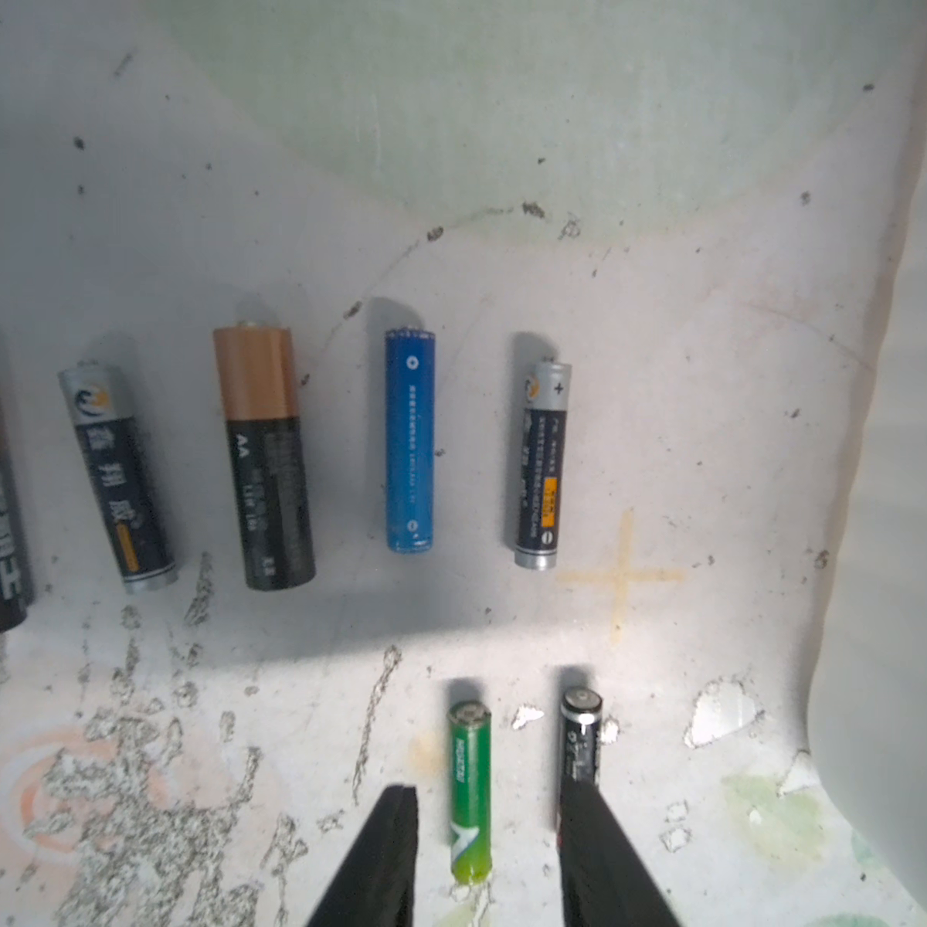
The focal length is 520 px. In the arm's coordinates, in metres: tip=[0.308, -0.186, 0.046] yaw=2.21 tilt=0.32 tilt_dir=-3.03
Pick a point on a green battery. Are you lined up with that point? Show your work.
Green battery: at (470, 789)
Going straight down, the gripper lands at: (470, 675)
Gap right in the picture ≈ -0.001 m
Gap up in the picture ≈ -0.024 m
Picture right, in the arm's axes = (cos(yaw), sin(yaw)) = (cos(2.21), sin(2.21)) = (-0.597, 0.803)
Picture up, in the arm's axes = (-sin(yaw), cos(yaw)) = (-0.803, -0.597)
Move = gap right * picture right + gap up * picture up = -0.001 * (-0.597, 0.803) + (-0.024) * (-0.803, -0.597) = (0.020, 0.014) m
Target = tip + move = (0.308, -0.186) + (0.020, 0.014) = (0.328, -0.172) m
Length of the move = sqrt(0.020^2 + 0.014^2) = 0.024 m
Lined up (within 0.02 m)? 0.024 >= 0.02, so no
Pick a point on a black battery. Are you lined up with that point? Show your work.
Black battery: at (580, 734)
Going straight down, the gripper lands at: (470, 675)
Gap right in the picture ≈ 0.025 m
Gap up in the picture ≈ -0.012 m
Picture right, in the arm's axes = (cos(yaw), sin(yaw)) = (cos(2.21), sin(2.21)) = (-0.597, 0.803)
Picture up, in the arm's axes = (-sin(yaw), cos(yaw)) = (-0.803, -0.597)
Move = gap right * picture right + gap up * picture up = 0.025 * (-0.597, 0.803) + (-0.012) * (-0.803, -0.597) = (-0.005, 0.027) m
Target = tip + move = (0.308, -0.186) + (-0.005, 0.027) = (0.303, -0.159) m
Length of the move = sqrt((-0.005)^2 + 0.027^2) = 0.027 m
Lined up (within 0.02 m)? 0.027 >= 0.02, so no
